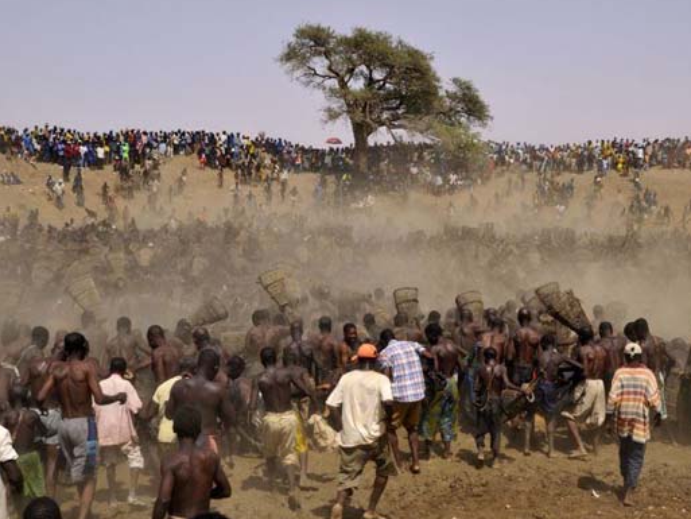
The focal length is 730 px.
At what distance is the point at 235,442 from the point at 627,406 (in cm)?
526

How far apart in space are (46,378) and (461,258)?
1676cm

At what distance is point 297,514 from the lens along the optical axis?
8.11 meters

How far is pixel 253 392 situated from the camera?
387 inches

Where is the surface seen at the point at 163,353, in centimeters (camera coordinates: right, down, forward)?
(-238, 123, 968)

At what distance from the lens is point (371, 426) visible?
24.0 feet

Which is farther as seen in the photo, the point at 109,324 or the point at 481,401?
the point at 109,324

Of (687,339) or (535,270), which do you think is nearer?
(687,339)

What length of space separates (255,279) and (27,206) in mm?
13266

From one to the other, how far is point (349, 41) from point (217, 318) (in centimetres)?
2289

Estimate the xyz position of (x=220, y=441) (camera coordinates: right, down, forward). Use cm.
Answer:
(-157, 228, 926)

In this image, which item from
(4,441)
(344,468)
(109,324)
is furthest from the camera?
(109,324)

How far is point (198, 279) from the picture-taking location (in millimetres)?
19287

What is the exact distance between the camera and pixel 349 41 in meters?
33.8

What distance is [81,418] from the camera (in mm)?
7253

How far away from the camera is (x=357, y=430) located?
7298 millimetres

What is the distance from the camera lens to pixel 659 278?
22504 mm

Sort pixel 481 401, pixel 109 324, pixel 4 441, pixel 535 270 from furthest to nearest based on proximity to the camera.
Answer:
pixel 535 270 → pixel 109 324 → pixel 481 401 → pixel 4 441

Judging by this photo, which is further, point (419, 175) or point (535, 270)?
point (419, 175)

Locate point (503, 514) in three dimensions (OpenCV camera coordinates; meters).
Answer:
(1.71, 2.76, 7.92)

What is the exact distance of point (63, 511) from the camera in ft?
26.8

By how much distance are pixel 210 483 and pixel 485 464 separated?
17.5ft

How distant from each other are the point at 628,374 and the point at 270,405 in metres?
4.03
